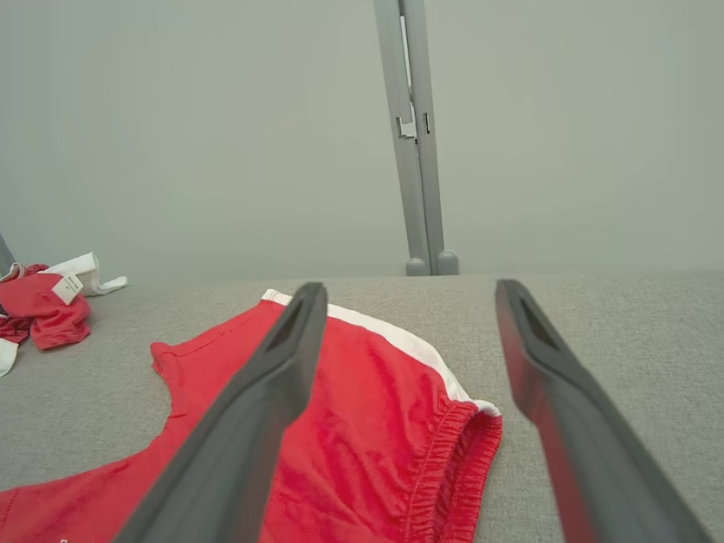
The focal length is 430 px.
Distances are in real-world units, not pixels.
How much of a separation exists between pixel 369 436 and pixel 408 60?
1.901ft

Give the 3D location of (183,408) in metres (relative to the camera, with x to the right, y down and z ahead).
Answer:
(-0.123, 0.095, 0.307)

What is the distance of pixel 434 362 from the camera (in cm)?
29.9

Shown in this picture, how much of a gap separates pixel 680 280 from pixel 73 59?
96.5cm

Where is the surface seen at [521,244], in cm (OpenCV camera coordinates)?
(28.7, -4.8, 73.9)

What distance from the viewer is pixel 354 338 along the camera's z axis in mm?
346

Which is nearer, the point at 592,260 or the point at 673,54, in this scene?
the point at 673,54

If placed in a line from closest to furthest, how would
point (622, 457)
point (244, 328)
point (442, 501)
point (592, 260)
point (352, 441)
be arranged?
1. point (622, 457)
2. point (442, 501)
3. point (352, 441)
4. point (244, 328)
5. point (592, 260)

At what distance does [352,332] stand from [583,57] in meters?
0.54

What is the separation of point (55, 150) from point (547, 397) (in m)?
1.02

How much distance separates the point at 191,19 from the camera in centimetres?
67.2

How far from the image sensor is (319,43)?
646 mm

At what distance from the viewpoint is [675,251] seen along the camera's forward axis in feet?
2.24

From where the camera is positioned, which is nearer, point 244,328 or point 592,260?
point 244,328

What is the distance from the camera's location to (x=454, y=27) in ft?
1.98

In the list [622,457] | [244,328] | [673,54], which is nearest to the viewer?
[622,457]

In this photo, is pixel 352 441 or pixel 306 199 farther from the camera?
pixel 306 199

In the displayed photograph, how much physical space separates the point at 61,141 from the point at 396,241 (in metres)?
0.67

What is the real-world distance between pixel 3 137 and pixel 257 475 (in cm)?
108.7

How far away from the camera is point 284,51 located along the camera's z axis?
2.176 ft

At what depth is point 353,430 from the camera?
0.829 ft

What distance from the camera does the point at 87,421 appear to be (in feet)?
1.11

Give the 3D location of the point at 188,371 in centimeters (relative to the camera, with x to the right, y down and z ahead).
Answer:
(-13.6, 7.9, 34.8)
